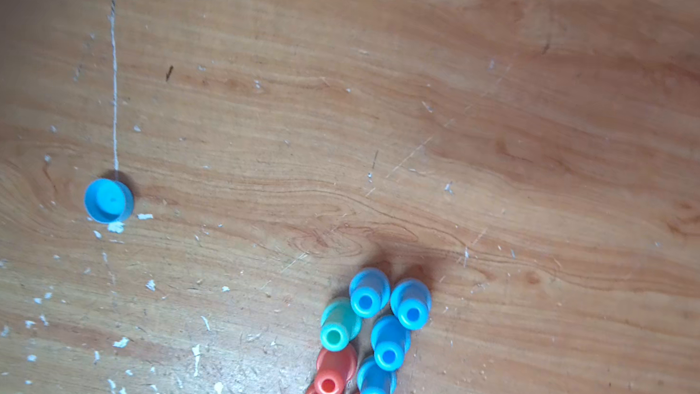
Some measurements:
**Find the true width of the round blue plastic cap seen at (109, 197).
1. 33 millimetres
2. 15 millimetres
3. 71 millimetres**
1

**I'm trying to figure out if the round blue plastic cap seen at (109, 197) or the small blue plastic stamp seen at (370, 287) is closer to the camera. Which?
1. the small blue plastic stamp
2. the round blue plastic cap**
1

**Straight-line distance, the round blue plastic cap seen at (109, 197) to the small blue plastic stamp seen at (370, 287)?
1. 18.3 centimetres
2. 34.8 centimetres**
1

